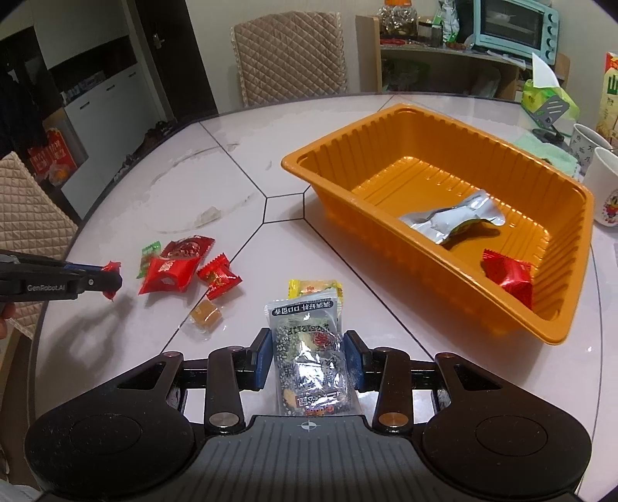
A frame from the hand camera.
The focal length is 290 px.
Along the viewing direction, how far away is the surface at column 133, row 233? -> about 0.340 m
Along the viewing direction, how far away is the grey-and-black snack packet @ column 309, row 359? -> about 0.126 m
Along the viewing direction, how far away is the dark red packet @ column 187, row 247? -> about 0.282 m
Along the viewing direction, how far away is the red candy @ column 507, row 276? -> about 0.182 m
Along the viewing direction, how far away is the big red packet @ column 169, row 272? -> about 0.241 m
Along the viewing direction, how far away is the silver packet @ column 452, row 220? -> about 0.238 m
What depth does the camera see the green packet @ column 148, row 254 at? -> about 0.283 m
